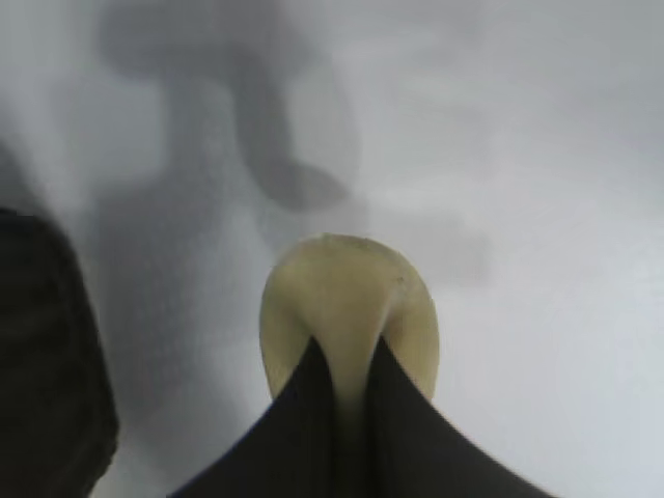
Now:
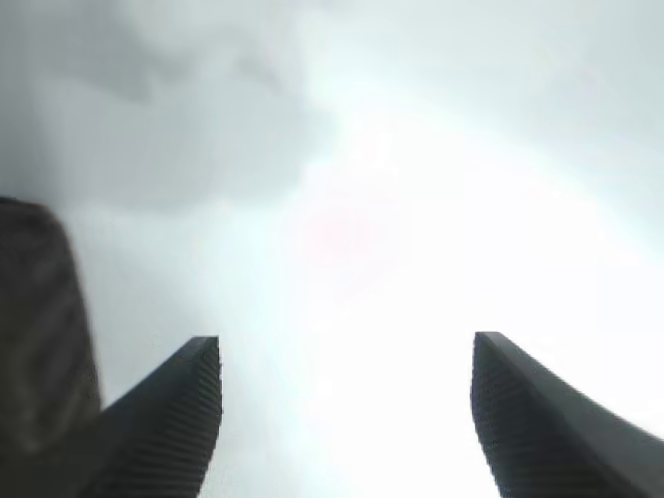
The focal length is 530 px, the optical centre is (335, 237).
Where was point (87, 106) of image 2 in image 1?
out of view
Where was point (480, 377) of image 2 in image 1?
on the gripper
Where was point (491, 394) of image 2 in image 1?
on the gripper
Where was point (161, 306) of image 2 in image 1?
out of view
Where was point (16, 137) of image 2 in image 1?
out of view
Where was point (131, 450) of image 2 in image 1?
on the gripper
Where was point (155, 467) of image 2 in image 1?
on the gripper
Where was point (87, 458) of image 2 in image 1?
on the gripper
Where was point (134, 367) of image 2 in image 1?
out of view
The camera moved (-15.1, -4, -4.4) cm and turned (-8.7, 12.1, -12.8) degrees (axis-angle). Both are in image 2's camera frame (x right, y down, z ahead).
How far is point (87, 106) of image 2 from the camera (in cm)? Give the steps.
Match in image 1: out of view, so can't triangulate
Depth by eye: about 26.2 cm
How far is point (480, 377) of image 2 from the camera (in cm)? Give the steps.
Match in image 1: it moves with the camera, so can't triangulate
Depth by eye: about 11.5 cm
